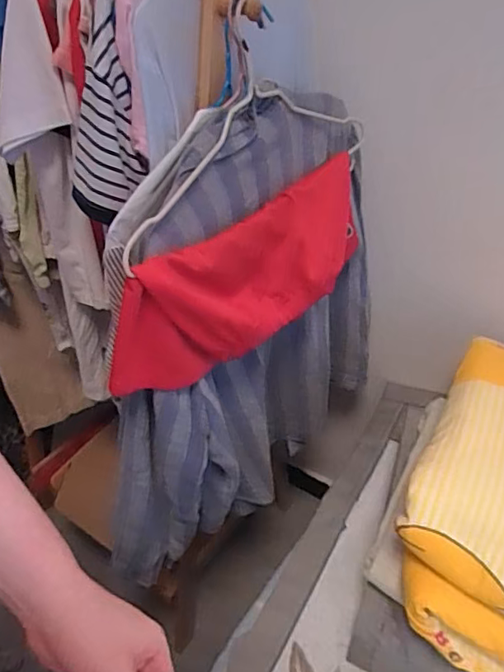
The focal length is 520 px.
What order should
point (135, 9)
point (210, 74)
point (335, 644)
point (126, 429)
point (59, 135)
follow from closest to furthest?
point (135, 9), point (210, 74), point (59, 135), point (126, 429), point (335, 644)

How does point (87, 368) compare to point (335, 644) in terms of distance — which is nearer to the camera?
point (335, 644)

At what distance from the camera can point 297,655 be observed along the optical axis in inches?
30.06

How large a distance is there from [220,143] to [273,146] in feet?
0.347

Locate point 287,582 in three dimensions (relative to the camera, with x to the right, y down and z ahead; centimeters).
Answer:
(5.2, 36.8, 83.4)

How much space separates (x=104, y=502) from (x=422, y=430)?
837 mm

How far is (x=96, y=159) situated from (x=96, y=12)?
141 millimetres

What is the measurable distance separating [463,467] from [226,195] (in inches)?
16.51

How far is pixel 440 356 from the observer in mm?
1100

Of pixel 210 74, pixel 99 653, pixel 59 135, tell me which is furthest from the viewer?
pixel 59 135

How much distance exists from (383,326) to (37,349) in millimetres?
712

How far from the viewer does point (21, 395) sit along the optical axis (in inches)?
44.11

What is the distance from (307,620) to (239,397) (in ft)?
1.072

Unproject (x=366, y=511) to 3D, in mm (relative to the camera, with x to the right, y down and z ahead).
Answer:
(187, 284, 899)

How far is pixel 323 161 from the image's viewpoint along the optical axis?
0.708 m

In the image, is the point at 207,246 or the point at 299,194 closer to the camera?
the point at 207,246

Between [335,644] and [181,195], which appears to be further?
[335,644]

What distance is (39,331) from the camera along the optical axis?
1.056 m

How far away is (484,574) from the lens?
0.586m

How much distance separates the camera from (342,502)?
0.924 m

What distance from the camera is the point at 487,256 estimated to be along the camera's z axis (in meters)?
0.937

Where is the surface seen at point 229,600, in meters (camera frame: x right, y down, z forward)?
(-0.055, 0.622, 1.313)

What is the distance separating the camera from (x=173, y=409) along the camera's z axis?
626 mm
